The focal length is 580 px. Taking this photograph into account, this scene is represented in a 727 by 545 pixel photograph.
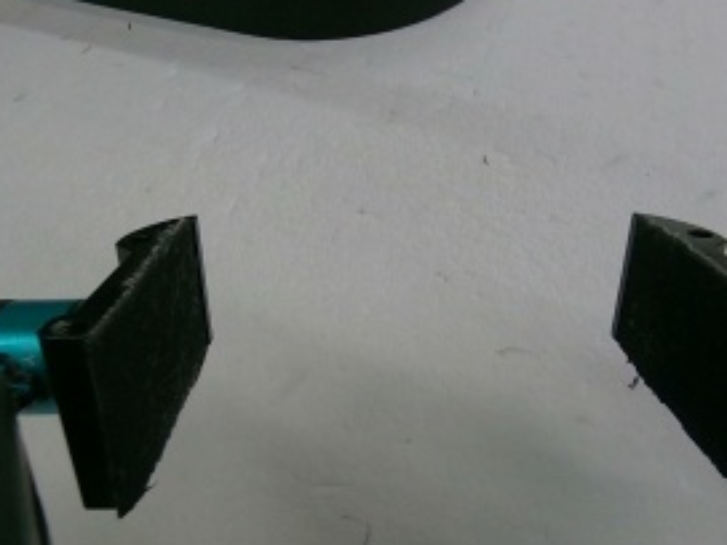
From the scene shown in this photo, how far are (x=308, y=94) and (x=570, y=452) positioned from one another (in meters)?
0.143

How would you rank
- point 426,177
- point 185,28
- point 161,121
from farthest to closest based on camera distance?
point 185,28
point 161,121
point 426,177

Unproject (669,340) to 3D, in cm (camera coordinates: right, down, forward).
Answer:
(4.8, 1.1, 9.0)

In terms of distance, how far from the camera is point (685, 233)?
9.0 cm

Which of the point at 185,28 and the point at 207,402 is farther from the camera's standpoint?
the point at 185,28

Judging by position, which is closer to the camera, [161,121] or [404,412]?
[404,412]

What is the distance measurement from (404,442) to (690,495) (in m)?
0.060

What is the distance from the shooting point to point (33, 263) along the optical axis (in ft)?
0.534

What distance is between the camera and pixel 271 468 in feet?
0.411

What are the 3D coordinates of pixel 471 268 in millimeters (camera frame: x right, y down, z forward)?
(29, -1, 155)

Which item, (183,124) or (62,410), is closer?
(62,410)

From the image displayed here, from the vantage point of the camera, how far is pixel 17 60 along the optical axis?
0.734 ft

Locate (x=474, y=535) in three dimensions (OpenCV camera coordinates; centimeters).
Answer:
(2.2, 5.3, 11.5)

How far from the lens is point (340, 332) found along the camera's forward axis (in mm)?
145

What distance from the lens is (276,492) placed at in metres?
0.122

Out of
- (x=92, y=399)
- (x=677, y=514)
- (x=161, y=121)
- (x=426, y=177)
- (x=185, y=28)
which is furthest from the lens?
(x=185, y=28)

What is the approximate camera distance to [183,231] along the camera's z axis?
0.323 feet

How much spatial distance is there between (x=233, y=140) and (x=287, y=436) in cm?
10.3

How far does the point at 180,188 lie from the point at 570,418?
0.419 feet

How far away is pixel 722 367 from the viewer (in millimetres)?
78

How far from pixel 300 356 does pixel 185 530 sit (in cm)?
4.5

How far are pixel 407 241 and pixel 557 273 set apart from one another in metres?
0.041

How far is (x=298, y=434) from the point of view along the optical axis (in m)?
0.130
